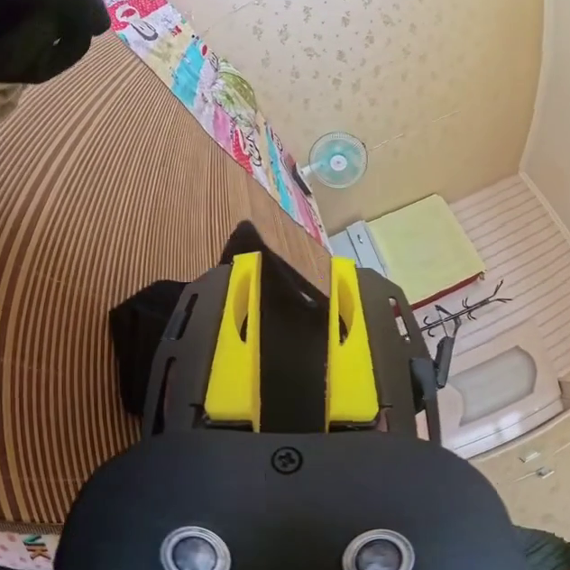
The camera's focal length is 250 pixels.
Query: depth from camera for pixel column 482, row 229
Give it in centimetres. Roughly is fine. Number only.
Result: 234
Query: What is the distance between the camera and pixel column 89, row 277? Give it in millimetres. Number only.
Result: 248
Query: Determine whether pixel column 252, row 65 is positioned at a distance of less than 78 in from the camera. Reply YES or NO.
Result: YES.
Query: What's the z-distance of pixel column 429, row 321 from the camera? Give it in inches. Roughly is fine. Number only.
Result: 92
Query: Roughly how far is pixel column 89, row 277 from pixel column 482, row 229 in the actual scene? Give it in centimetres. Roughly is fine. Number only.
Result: 331
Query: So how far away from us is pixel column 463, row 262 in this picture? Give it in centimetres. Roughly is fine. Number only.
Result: 213
